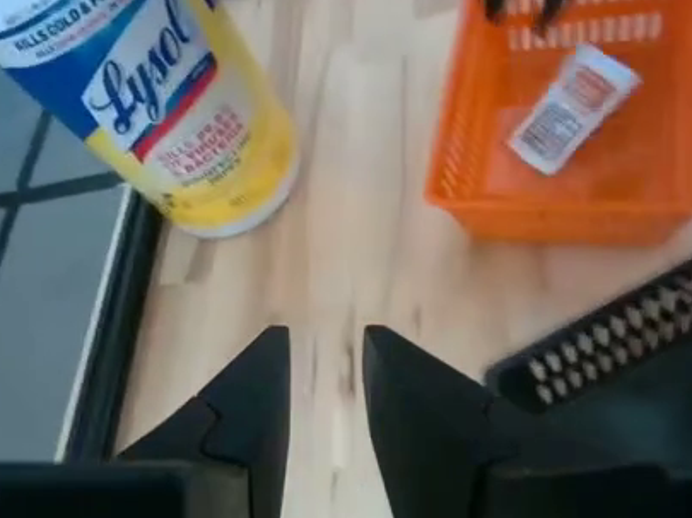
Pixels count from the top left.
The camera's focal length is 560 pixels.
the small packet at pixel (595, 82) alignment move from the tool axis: right: 0.15 m / up: 0.04 m
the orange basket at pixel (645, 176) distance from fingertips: 0.25 m
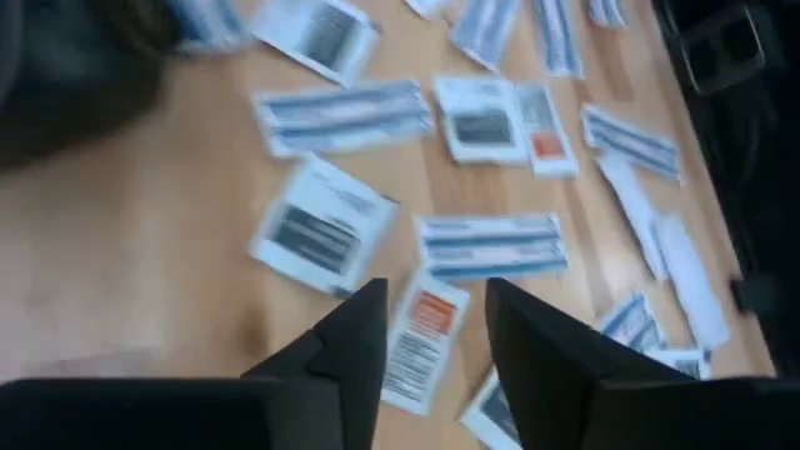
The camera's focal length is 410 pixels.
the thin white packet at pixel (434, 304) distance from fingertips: 0.09 m
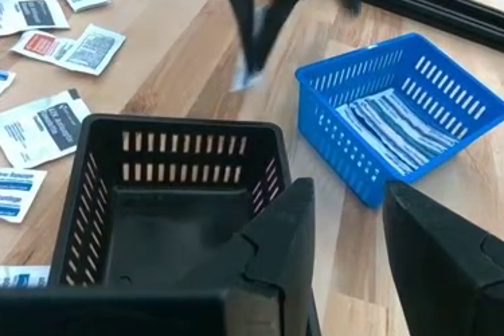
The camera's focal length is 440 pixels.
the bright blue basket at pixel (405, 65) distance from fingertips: 0.32 m
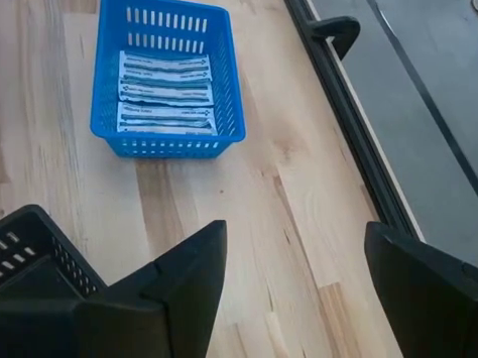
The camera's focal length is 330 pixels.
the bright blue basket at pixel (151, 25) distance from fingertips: 0.29 m
